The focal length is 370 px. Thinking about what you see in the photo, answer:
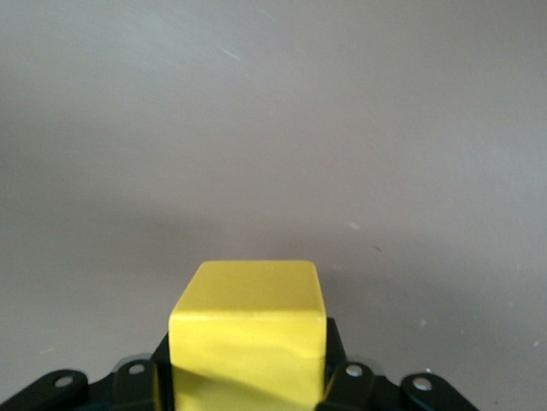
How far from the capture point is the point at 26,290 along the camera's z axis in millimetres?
282

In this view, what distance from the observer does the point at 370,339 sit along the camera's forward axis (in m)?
0.267

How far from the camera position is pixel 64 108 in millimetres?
259

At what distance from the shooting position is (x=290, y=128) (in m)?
0.249

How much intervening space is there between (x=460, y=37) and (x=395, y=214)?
121mm

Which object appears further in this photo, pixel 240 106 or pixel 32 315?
pixel 32 315

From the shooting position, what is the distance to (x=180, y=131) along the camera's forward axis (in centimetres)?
25.5

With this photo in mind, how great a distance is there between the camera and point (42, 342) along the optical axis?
0.946 ft

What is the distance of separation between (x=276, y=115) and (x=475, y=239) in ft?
0.522

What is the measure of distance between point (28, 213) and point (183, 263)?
0.119m

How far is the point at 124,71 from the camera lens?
0.252 metres

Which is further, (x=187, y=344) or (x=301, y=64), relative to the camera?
(x=301, y=64)

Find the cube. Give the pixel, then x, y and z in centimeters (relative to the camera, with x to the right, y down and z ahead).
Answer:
[247, 350], at (-0.8, 4.6, 11.8)

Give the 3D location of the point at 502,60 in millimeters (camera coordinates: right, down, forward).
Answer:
(146, -93, 231)

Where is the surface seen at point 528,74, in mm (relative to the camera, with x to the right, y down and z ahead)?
(163, -84, 231)

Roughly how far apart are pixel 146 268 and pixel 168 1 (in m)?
0.183

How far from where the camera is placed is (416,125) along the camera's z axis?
0.242m

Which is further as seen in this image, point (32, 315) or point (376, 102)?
point (32, 315)
